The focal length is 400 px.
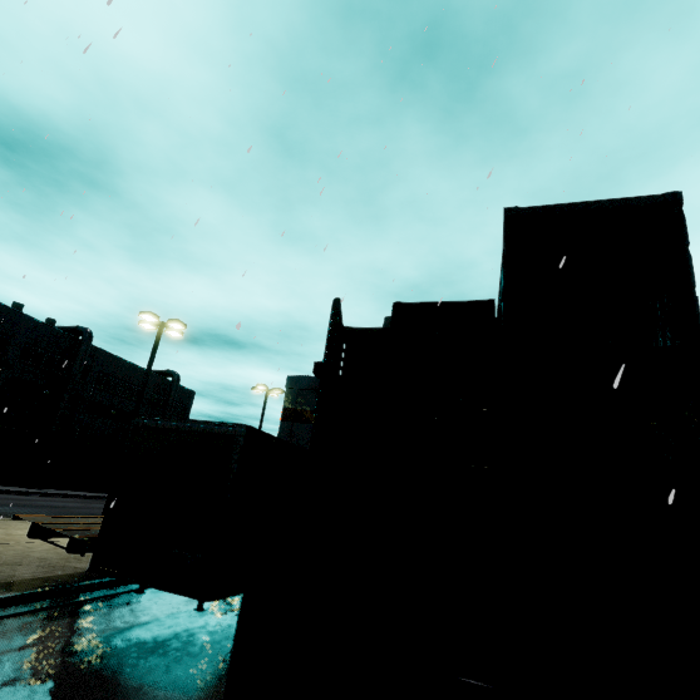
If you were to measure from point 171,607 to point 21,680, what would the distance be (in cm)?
436

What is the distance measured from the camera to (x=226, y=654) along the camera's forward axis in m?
7.28

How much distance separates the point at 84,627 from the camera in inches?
297

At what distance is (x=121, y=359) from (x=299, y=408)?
2934 centimetres

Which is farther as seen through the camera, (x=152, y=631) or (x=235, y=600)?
(x=235, y=600)

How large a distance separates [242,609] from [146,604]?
6.08 meters

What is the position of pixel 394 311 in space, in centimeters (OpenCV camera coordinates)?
(115, -99, 1069)

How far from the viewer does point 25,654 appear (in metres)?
6.18

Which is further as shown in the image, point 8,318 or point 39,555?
point 8,318

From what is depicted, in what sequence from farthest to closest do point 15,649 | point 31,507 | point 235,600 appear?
1. point 31,507
2. point 235,600
3. point 15,649

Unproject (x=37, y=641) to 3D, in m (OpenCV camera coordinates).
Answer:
(-5.47, 5.09, 6.67)

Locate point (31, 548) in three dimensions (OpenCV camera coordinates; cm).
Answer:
(-1015, 634, 1231)

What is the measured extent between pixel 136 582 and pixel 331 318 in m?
5.75

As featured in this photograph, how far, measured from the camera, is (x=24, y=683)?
17.6ft

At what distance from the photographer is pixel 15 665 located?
5.79m

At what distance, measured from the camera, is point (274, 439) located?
8151 mm

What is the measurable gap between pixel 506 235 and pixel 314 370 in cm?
449

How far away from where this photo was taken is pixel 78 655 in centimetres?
639

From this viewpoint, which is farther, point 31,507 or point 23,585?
point 31,507

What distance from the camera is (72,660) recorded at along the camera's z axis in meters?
6.20

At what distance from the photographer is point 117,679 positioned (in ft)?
19.1

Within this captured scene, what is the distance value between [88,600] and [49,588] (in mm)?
896

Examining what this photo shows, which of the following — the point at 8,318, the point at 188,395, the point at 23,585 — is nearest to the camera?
the point at 23,585
